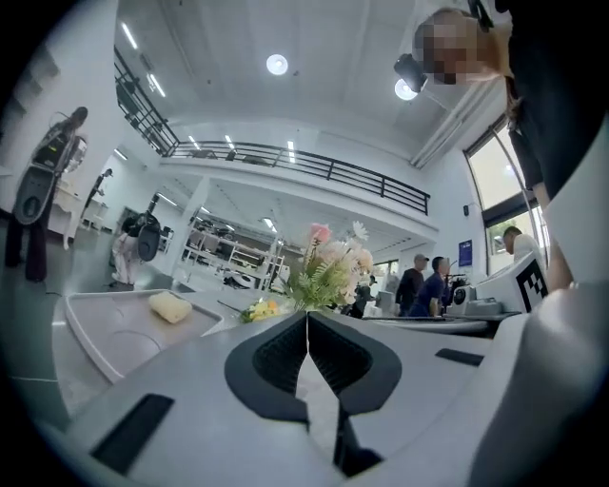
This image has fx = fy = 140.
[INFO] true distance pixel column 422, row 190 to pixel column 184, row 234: 18.7ft
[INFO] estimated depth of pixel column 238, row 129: 12.0ft
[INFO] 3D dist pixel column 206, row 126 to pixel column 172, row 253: 14.7ft
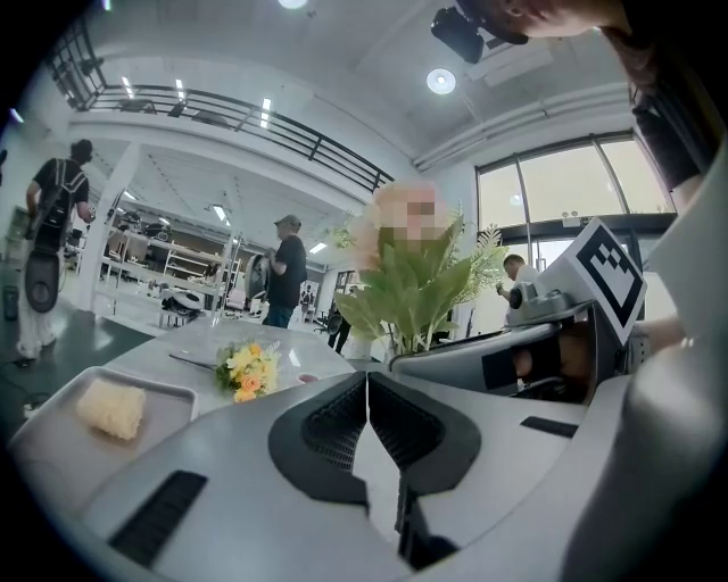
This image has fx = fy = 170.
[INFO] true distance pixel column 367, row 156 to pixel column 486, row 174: 8.4ft
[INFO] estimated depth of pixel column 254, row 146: 5.3ft
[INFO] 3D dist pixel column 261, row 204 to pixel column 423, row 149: 12.7ft
